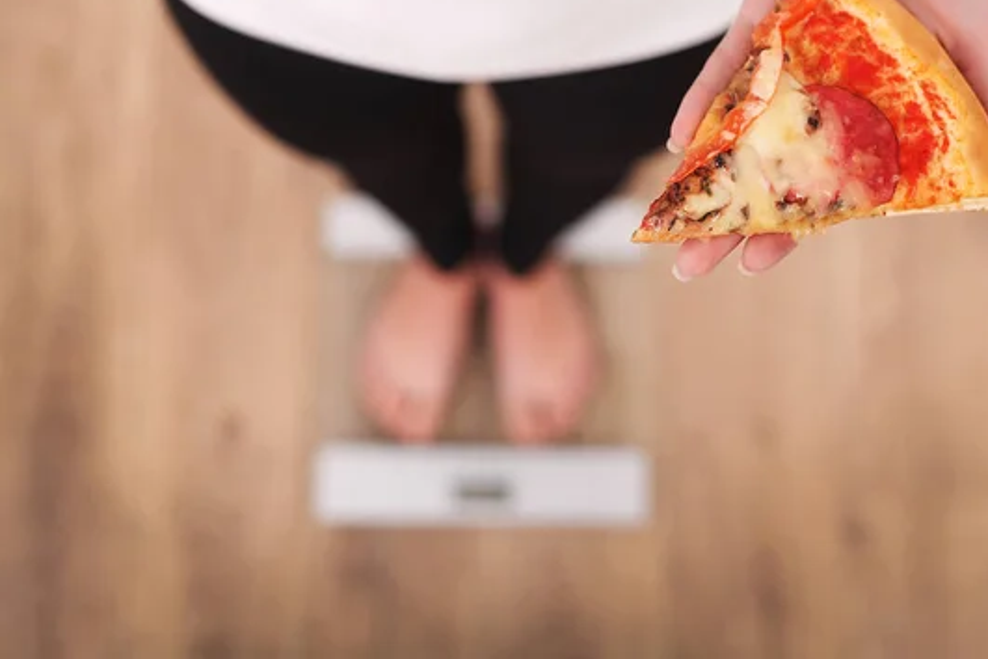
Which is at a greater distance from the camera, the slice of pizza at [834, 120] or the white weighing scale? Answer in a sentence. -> The white weighing scale is further away.
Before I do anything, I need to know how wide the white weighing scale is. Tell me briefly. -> About 30 cm across.
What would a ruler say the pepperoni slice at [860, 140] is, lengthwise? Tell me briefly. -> Maybe 5 cm.
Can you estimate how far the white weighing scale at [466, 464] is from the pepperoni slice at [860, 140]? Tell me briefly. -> Roughly 59 cm in a straight line.
